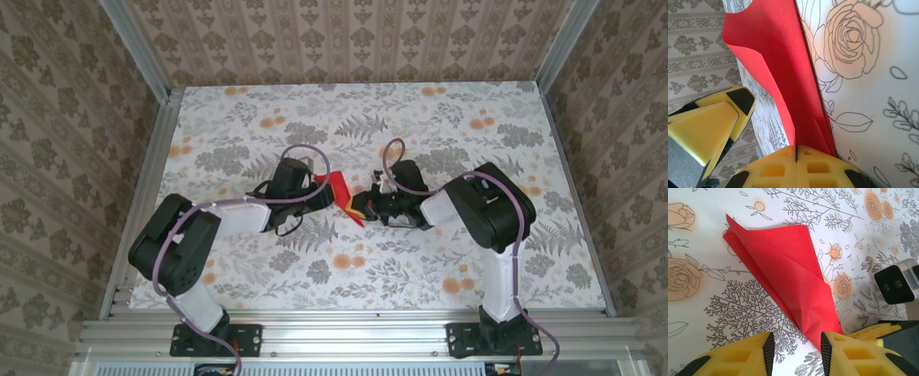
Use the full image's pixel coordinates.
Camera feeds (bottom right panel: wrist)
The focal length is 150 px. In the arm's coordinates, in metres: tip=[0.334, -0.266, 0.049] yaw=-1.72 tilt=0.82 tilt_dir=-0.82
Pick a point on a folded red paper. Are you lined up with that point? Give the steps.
Folded red paper: pixel (785, 266)
Spot straight below the gripper: (774, 331)
Error right in the picture ≈ 0.002 m
Error up in the picture ≈ 0.049 m
Picture right, in the arm's axes = (cos(yaw), sin(yaw)) = (cos(-1.72), sin(-1.72)) = (-0.149, -0.989)
Picture up, in the arm's axes = (-sin(yaw), cos(yaw)) = (0.989, -0.149)
Move = error right · picture right + error up · picture up = 0.002 · (-0.149, -0.989) + 0.049 · (0.989, -0.149) = (0.048, -0.009) m
Goal = tip + move = (0.334, -0.266) + (0.048, -0.009) = (0.382, -0.275) m
Distance to move = √(0.048² + (-0.009)²) = 0.049 m
Lined up (within 0.02 m)? 0.049 ≥ 0.02, so no
